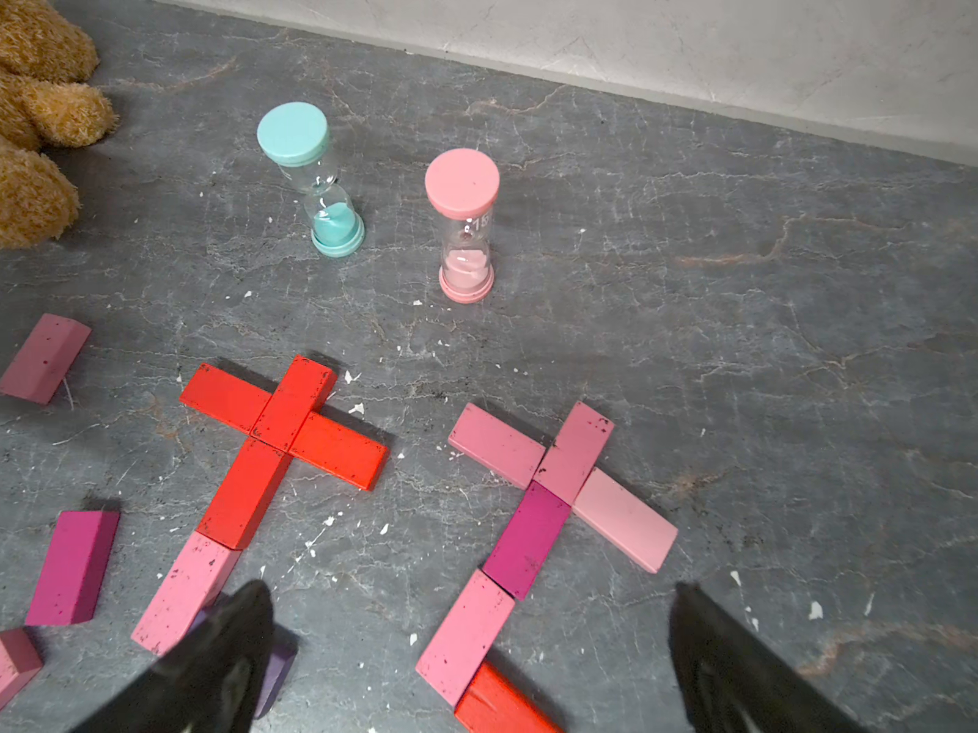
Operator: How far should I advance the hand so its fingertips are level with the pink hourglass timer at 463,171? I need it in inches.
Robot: 7.9
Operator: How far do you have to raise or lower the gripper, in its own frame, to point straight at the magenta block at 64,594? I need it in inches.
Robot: 5.3 down
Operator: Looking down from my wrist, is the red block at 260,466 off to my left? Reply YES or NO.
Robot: YES
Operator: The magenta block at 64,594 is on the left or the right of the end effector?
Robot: left
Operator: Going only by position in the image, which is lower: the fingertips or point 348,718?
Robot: point 348,718
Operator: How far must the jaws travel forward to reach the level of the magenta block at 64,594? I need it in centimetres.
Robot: 9.8
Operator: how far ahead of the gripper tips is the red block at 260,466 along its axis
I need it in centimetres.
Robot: 14.9
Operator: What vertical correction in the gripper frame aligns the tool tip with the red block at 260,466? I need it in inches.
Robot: 3.4 down
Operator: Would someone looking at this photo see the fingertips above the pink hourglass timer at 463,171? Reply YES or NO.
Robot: NO
